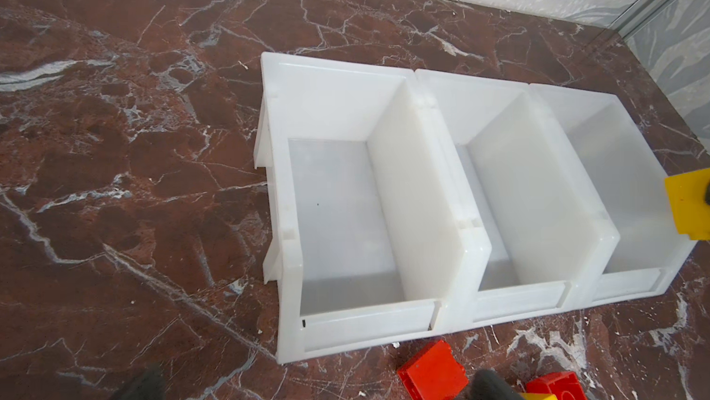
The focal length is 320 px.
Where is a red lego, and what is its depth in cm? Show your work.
Location: (432, 376)
Endpoints: (409, 394), (459, 364)
Apparent size = √((459 − 409)² + (394 − 364)²) = 58 px
Physical size ≈ 4.2 cm
Distance from the camera = focal length × physical size ÷ apparent size = 320 × 4.2 ÷ 58 = 23.2 cm
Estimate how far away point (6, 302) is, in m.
0.188
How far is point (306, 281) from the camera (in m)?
0.239
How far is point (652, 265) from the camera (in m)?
0.295
